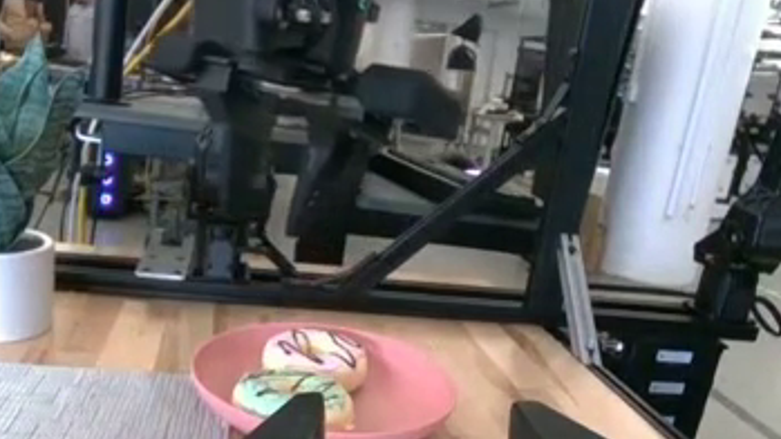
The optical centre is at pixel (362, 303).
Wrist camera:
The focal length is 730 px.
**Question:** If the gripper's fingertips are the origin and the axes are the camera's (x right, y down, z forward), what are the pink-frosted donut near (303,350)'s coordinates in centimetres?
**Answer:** (-5.4, 1.6, 43.5)

